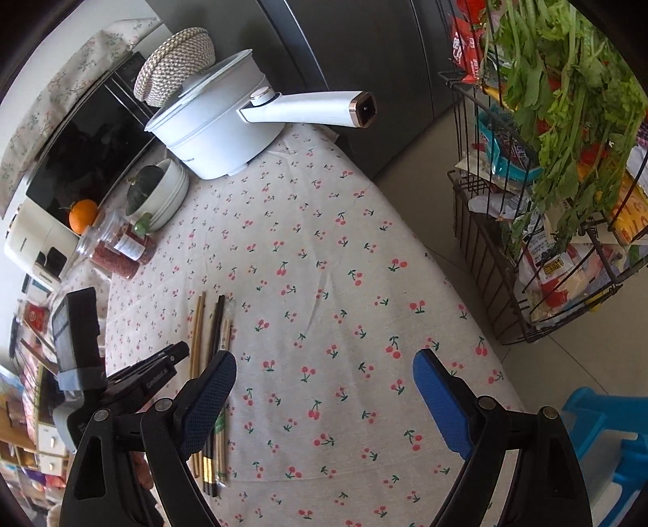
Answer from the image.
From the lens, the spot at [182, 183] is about 16 inches away.
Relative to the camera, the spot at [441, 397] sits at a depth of 3 inches.
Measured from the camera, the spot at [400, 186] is 24 inches away.
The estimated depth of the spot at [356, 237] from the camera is 10 inches.
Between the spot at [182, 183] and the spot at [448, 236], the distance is 23 inches.
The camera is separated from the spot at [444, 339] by 7 inches.
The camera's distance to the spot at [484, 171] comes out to 10 inches.
